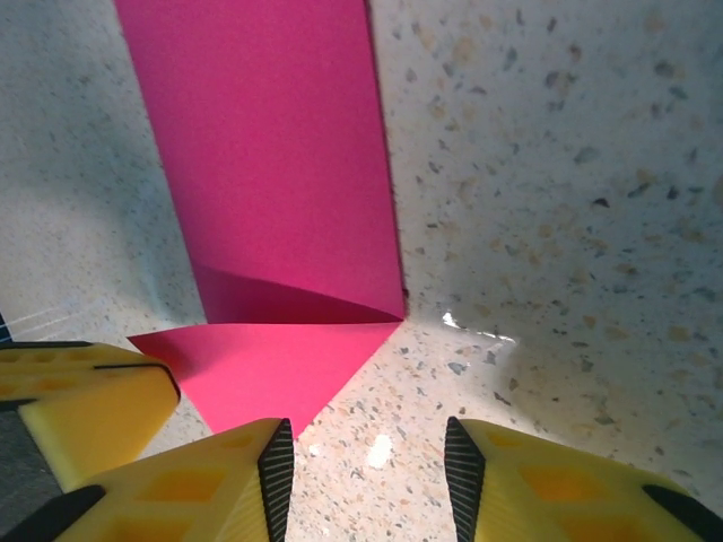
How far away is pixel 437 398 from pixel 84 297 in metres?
0.26

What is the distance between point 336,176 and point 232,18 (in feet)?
0.16

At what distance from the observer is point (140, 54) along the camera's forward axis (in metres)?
0.14

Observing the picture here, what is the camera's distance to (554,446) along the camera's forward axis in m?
0.07

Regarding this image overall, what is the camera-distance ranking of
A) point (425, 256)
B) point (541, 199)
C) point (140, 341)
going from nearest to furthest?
point (541, 199) < point (425, 256) < point (140, 341)

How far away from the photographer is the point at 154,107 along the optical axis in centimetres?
15.1

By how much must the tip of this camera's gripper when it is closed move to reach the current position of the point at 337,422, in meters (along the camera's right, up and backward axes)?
(-0.010, -0.013, -0.051)

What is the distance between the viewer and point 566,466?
0.07 meters

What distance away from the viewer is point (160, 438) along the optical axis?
0.28m

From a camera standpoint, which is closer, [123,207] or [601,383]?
[601,383]

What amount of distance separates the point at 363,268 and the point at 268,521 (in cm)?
6.0

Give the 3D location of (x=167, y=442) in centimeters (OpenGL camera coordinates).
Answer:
(-12.1, -10.3, -27.2)

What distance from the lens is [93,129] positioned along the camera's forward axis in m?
0.19

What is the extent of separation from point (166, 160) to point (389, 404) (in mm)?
114

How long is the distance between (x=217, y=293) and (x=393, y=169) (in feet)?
0.31

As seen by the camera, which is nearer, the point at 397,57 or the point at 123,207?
the point at 397,57

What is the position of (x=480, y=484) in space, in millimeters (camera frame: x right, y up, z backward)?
(18, -32, -68)

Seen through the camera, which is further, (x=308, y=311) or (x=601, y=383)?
(x=308, y=311)

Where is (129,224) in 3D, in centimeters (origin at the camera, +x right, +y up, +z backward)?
(-10.5, 2.3, -19.7)

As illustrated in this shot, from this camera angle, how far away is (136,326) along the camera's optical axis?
0.779 feet

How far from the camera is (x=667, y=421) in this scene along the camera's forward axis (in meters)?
0.08

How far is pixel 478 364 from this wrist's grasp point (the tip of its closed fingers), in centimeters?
2.9

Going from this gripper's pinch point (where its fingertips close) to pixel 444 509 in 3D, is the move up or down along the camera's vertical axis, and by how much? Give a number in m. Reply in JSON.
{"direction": "down", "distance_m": 0.032}

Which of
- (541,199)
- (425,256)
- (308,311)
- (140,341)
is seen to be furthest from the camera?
(140,341)

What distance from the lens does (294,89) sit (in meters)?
0.11

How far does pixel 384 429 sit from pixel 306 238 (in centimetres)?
6.0

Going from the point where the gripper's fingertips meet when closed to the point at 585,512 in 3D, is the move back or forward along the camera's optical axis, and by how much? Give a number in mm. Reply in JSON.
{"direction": "back", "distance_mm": 37}
